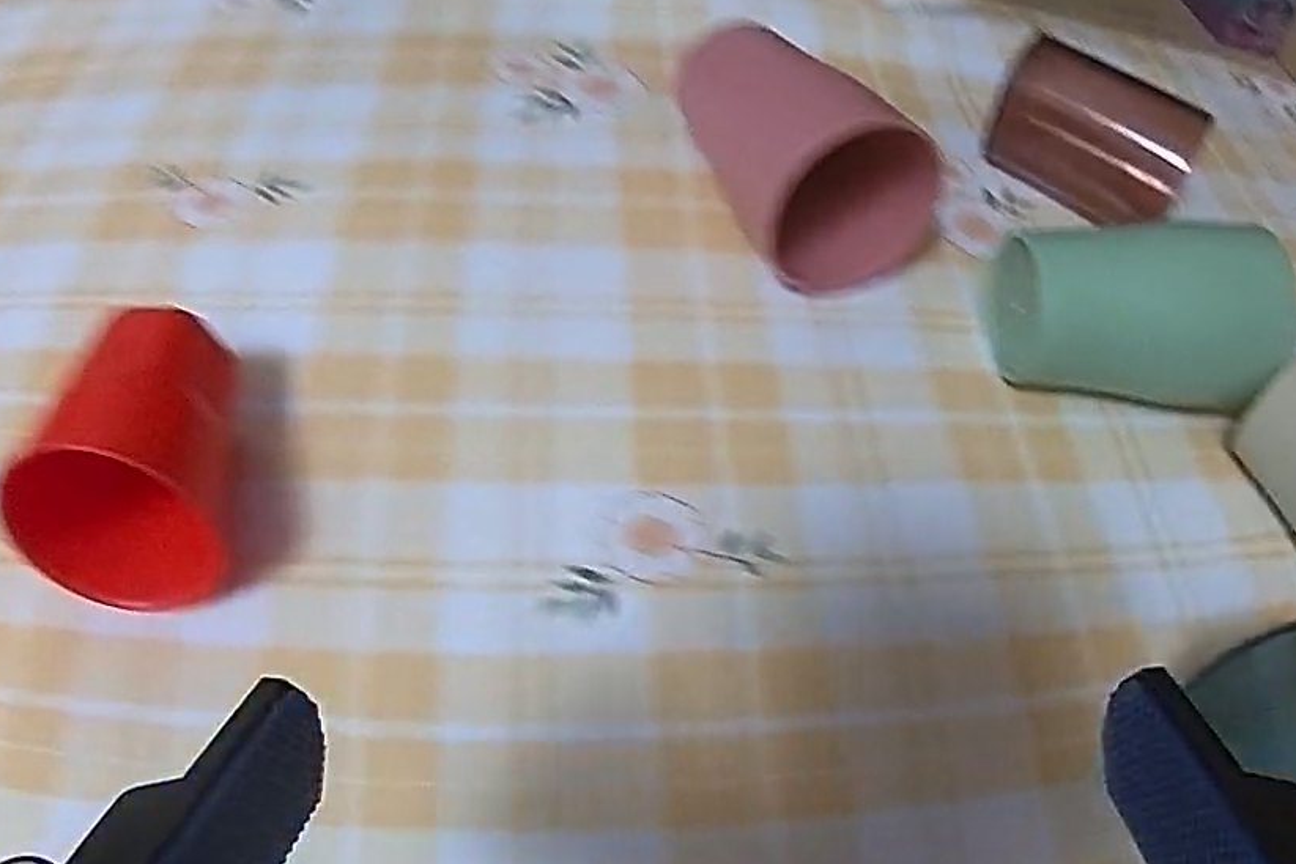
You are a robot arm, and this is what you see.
Question: Set the gripper width for the pink cup located at <770, 126>: how wide is it in meters?
Answer: 0.064

Question: At what distance from the camera does the pink cup located at <770, 126> appear in meters?
Answer: 0.328

Question: Can you tell how far the red cup located at <114, 502> is from the camera in meters?
Answer: 0.240

